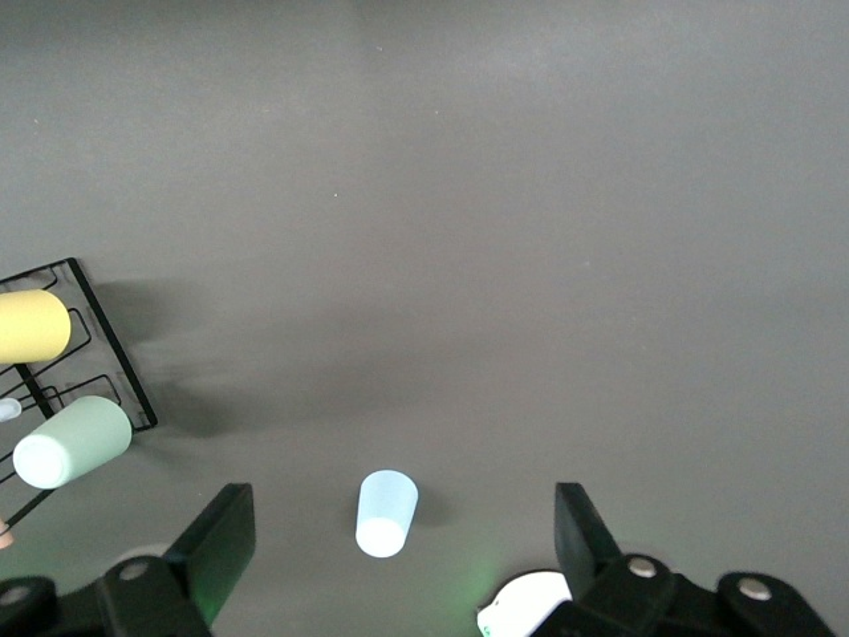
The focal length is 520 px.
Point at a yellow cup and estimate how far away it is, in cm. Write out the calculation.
Position in the image: (33, 317)
Endpoints: (35, 289), (35, 361)
Apparent size = 361 - 289 = 72 px
True size ~ 7.4 cm
Depth = focal length * true size / apparent size = 520 * 7.4 / 72 = 53.4 cm
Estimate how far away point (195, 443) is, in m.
0.666
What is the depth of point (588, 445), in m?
0.643
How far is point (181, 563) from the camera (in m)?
0.114
